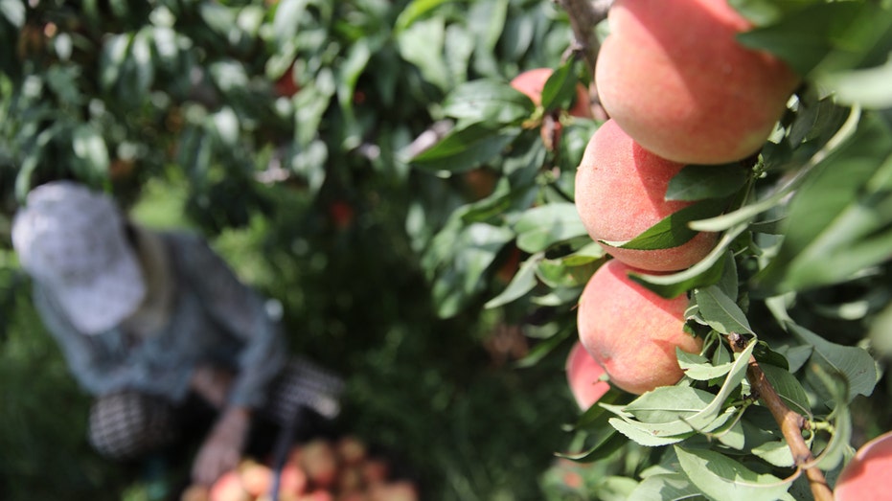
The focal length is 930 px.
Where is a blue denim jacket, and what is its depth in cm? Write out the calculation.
Location: (184, 337)
Opposite edges: (61, 347), (276, 324)
Span in pixels = sqrt((276 - 61)^2 + (347 - 324)^2) = 216 px
Physical span: about 48.8 cm
Depth = focal length * physical span / span in pixels = 930 * 48.8 / 216 = 210.1 cm
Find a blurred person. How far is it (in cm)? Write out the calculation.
Location: (150, 328)
Opposite edges: (27, 198), (248, 434)
Span in pixels = sqrt((248 - 27)^2 + (434 - 198)^2) = 323 px
Physical span: about 72.2 cm
Depth = focal length * physical span / span in pixels = 930 * 72.2 / 323 = 207.9 cm
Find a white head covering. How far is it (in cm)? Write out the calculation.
Location: (80, 254)
Opposite edges: (37, 187), (120, 321)
Span in pixels = sqrt((120 - 37)^2 + (321 - 187)^2) = 158 px
Physical span: about 30.6 cm
Depth = focal length * physical span / span in pixels = 930 * 30.6 / 158 = 180.1 cm
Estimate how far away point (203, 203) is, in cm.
186.5
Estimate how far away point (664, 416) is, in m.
1.028
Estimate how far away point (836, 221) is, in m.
0.854
